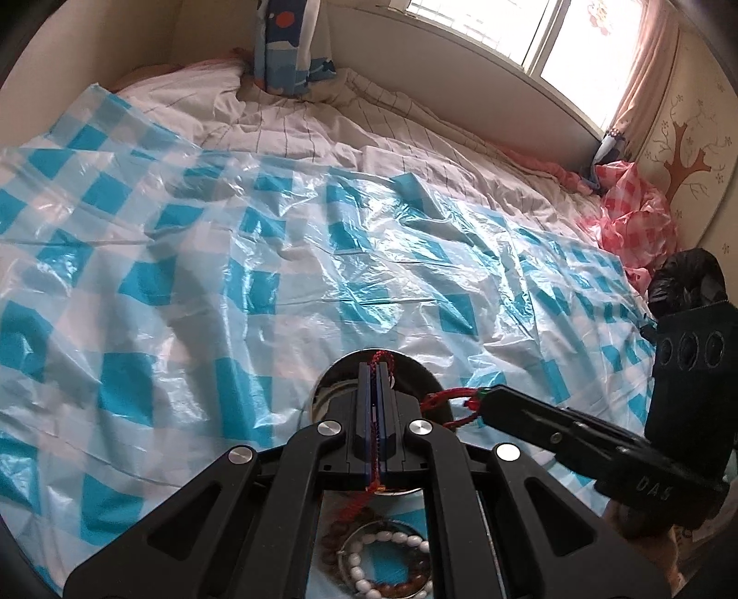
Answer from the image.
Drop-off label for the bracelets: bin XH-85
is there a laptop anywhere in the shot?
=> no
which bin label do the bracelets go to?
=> XH-85
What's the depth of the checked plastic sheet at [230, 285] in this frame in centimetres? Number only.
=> 21.8
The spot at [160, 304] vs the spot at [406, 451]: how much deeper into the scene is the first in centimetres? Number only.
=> 12.5
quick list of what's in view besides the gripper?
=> plastic sheet, bowl, beaded bracelets, red cord, bags, bedding, window, curtains
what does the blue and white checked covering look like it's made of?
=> thin shiny plastic
